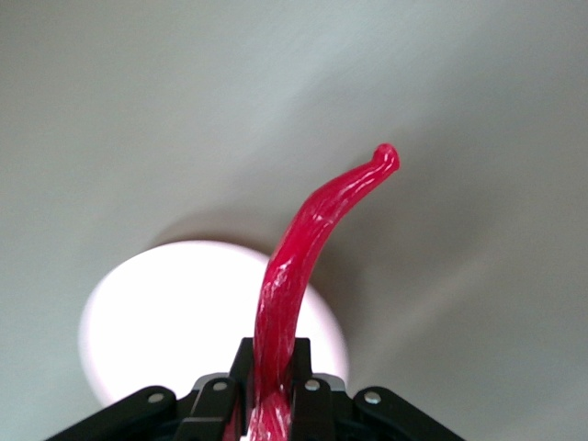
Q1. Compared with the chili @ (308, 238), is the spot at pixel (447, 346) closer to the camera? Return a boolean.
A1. false

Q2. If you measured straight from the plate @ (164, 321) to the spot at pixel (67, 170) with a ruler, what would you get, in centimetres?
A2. About 13.5 cm apart.

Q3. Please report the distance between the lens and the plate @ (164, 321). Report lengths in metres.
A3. Close to 0.284 m.

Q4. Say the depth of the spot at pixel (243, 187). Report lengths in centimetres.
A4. Estimated at 25.0 cm.

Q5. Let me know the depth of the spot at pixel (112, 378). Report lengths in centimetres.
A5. Looks like 29.2 cm.

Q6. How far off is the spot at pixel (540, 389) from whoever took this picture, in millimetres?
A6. About 276 mm.

